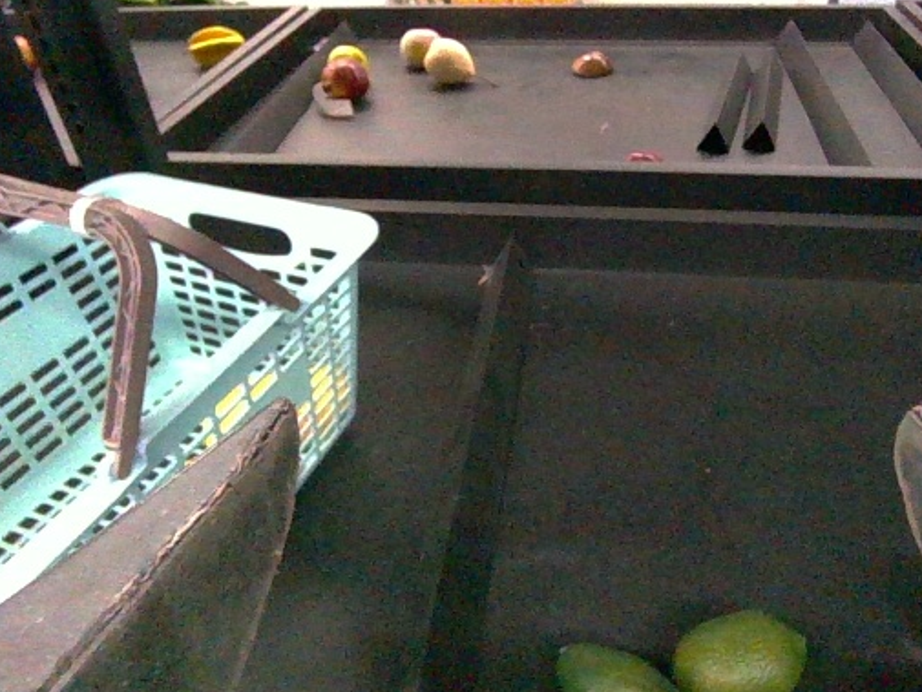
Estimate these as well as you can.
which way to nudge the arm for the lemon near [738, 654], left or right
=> right
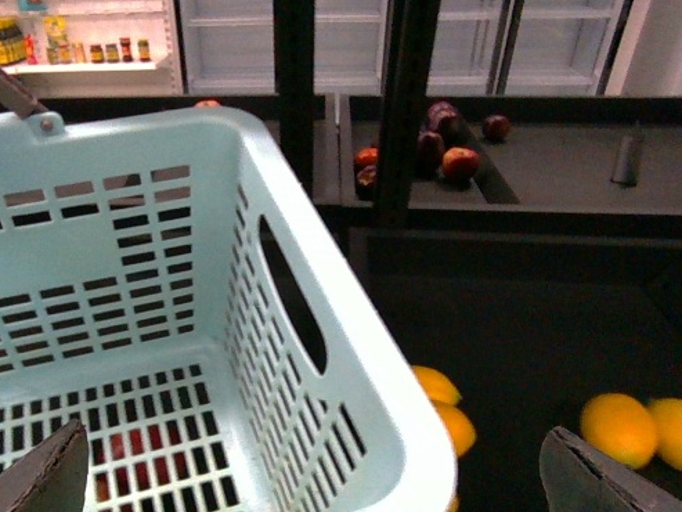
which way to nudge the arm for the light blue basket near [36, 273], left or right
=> left
